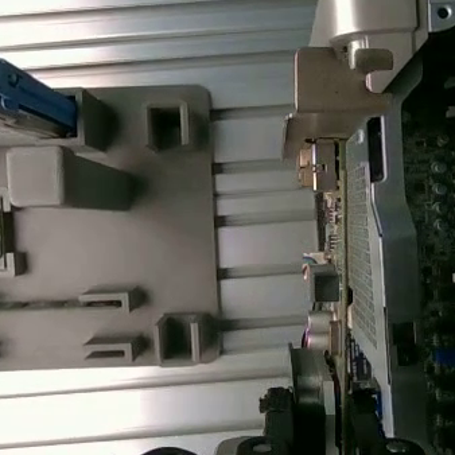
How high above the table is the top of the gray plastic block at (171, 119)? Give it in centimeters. 4.5 cm
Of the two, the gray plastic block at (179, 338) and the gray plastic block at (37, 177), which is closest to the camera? The gray plastic block at (37, 177)
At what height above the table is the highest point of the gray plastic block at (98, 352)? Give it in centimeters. 3.1 cm
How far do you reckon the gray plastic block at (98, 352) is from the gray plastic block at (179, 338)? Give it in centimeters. 6.1 cm
